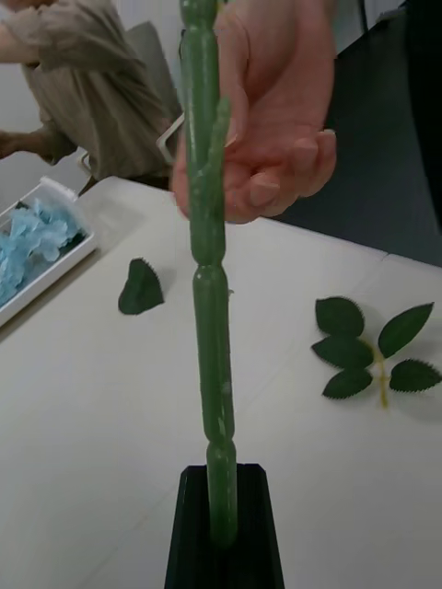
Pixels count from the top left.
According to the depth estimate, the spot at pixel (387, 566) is 232mm from the camera.
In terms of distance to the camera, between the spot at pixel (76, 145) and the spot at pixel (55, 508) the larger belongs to the spot at pixel (76, 145).
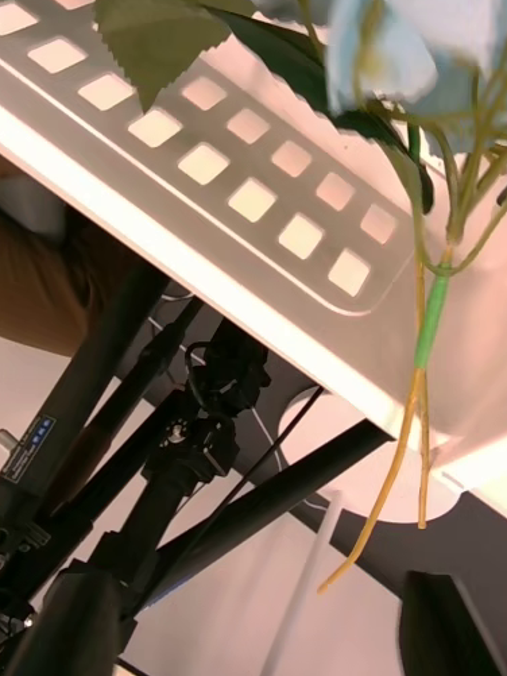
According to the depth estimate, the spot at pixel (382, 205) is 252mm from the camera.
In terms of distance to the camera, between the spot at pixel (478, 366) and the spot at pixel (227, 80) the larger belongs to the spot at pixel (227, 80).
